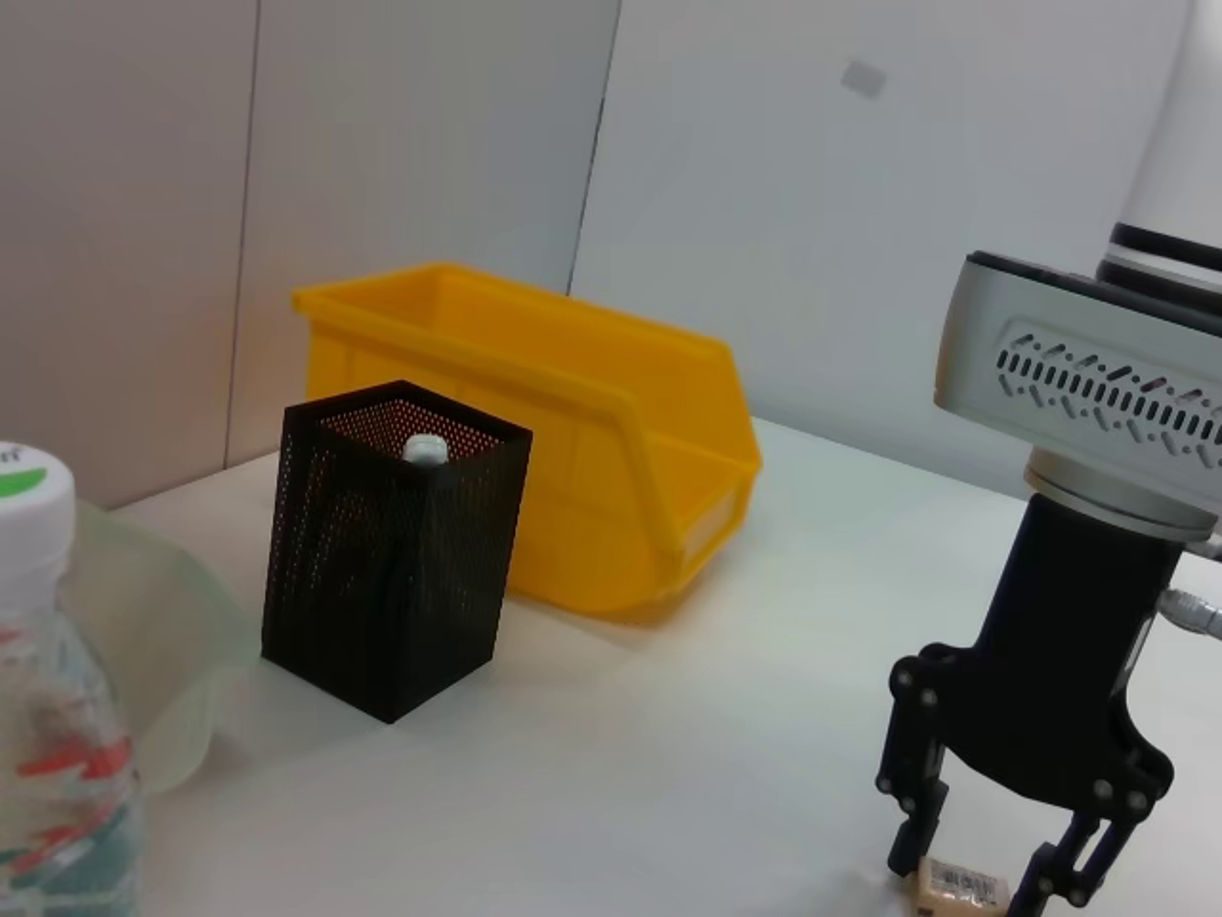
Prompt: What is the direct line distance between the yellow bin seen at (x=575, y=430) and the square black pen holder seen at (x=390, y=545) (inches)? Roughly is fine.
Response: Estimated: 5 in.

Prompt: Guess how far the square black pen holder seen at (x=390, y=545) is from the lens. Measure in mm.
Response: Approximately 434 mm.

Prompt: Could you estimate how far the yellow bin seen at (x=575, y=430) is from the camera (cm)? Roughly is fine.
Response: It's about 53 cm away.

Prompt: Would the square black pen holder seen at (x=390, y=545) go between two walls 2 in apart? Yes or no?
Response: No

